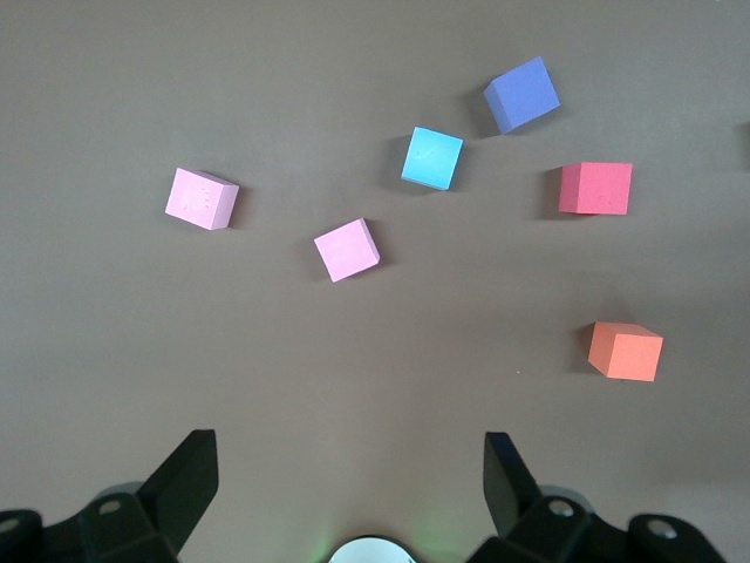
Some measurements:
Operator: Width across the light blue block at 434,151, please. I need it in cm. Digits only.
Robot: 5.8
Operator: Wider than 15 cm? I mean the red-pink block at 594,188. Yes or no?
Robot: no
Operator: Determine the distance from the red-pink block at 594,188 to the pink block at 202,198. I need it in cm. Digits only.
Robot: 48.2
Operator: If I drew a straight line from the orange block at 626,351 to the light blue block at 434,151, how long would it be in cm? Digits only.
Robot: 34.9
